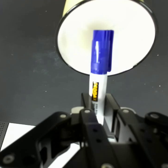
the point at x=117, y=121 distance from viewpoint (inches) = 5.1
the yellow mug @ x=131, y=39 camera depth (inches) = 6.7
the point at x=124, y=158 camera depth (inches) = 3.4
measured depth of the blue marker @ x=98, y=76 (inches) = 6.0
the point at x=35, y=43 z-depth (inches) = 11.2
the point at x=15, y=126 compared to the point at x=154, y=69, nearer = point at x=154, y=69
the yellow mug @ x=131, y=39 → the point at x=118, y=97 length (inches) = 9.5
